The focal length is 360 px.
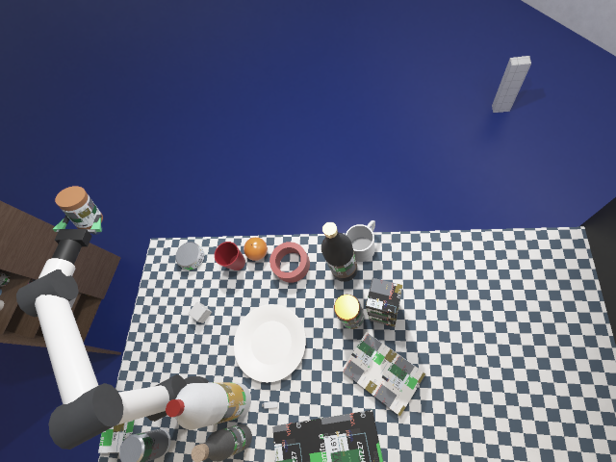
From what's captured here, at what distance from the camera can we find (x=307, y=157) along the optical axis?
2.36 metres

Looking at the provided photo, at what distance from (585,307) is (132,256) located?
2337mm

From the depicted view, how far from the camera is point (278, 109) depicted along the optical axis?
2566 mm

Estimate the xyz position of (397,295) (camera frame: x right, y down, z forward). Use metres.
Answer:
(0.194, 0.140, 0.770)

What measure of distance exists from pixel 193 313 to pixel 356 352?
0.47 metres

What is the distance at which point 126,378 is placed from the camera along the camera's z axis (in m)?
1.04

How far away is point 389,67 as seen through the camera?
250.9cm

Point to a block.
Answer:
(199, 313)

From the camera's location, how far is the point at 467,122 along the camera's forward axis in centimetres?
221.7

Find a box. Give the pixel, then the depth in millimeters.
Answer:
[383, 301], 772 millimeters

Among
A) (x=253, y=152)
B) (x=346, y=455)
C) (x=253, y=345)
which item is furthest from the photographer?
(x=253, y=152)

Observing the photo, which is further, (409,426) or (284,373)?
(284,373)

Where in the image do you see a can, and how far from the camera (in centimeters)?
(190, 255), 111.3 centimeters

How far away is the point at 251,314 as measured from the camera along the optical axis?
1.02 metres

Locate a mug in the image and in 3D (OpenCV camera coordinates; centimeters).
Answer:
[362, 241], at (16.0, 3.0, 105.1)

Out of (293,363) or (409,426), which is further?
(293,363)

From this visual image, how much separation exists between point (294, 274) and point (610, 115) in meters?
2.21

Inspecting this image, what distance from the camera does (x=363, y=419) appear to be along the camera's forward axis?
85.2 centimetres

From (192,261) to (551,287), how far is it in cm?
99.6

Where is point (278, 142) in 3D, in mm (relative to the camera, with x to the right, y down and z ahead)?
(-201, -604, 2449)

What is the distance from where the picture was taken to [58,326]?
2.260 ft
